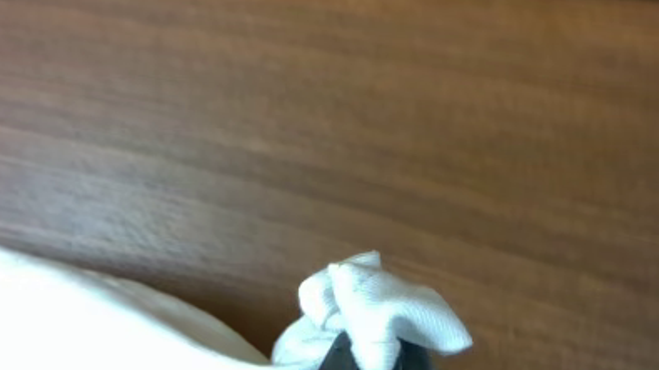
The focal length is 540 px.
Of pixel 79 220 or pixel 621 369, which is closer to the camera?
pixel 621 369

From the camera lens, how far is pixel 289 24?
0.24 meters

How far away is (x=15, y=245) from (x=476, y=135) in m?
0.20

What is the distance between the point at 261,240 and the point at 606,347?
0.14m

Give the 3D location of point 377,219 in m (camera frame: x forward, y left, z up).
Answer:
(0.214, -0.020, -0.013)

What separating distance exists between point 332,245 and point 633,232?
11.4cm

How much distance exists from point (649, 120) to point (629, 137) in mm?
11

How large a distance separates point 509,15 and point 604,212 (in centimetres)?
9.1

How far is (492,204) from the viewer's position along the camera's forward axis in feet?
0.67

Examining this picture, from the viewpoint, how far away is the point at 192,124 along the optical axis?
9.57 inches

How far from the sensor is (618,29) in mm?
210

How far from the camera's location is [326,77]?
23.4 centimetres

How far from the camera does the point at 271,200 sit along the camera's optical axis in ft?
0.74

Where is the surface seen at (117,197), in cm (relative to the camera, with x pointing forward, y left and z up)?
(24.3, 9.0, -0.5)

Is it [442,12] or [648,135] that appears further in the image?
[442,12]

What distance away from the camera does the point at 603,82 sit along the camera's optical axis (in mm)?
206

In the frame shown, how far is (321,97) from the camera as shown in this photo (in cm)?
23.2

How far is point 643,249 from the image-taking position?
0.19m

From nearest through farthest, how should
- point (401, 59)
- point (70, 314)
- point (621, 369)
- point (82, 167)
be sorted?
point (621, 369) < point (70, 314) < point (401, 59) < point (82, 167)

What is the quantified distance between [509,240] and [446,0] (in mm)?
108

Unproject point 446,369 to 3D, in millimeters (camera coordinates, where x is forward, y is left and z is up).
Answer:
(195, -43, -67)

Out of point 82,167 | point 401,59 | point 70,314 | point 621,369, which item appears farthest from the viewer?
point 82,167

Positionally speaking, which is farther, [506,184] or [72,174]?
[72,174]
